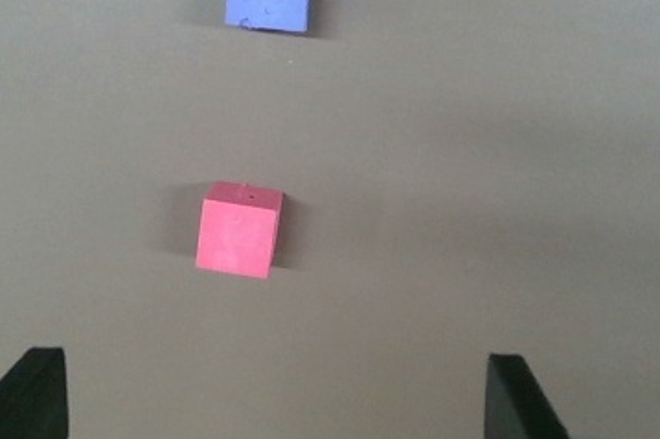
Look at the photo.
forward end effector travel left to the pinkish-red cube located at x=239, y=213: 15.9 inches.
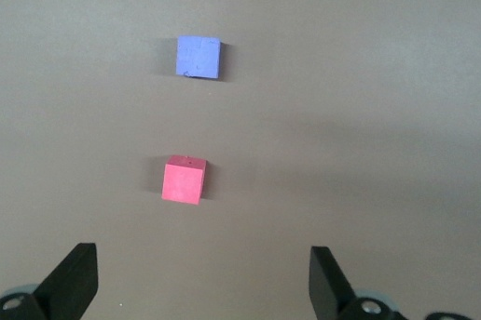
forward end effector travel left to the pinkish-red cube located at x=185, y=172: 15.7 inches.
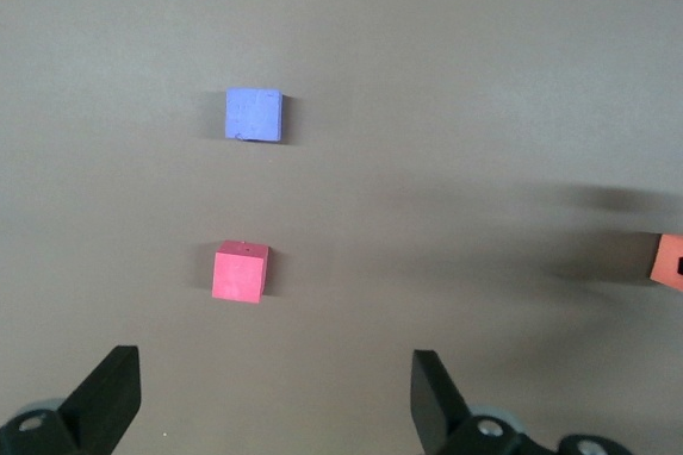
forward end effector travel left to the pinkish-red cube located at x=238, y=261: 15.7 inches.
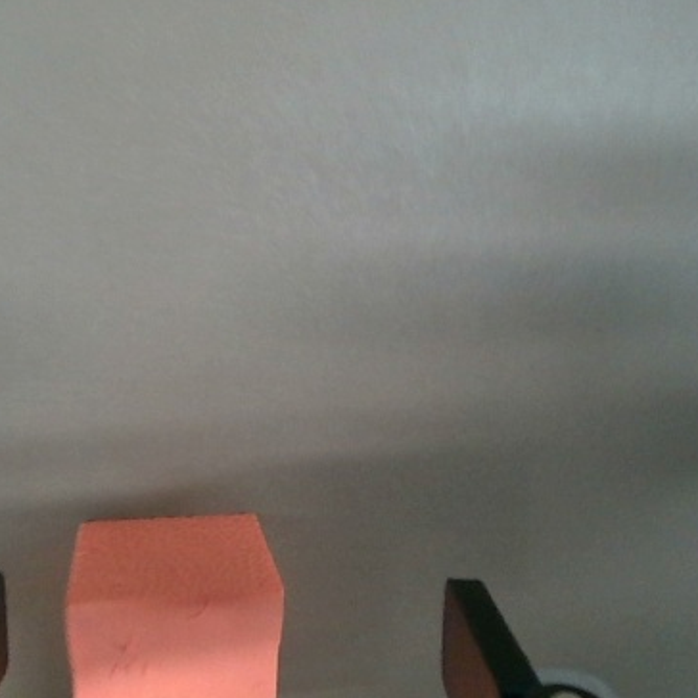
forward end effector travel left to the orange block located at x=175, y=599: 1.1 inches.
